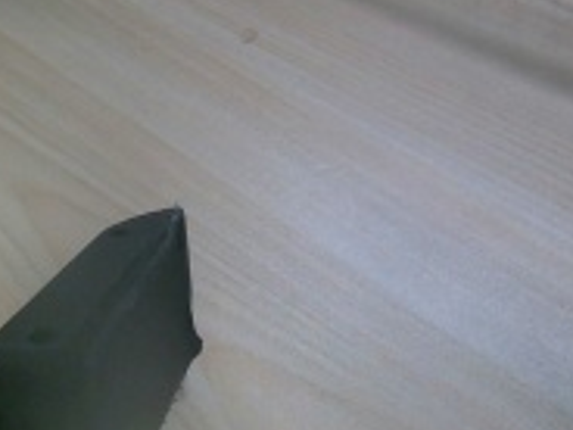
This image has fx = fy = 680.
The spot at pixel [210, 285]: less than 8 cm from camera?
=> No
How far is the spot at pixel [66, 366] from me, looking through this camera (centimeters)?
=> Depth: 6.8 cm.
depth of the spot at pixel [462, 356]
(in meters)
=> 0.145 m from the camera.
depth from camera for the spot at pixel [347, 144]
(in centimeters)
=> The depth is 18.2 cm.
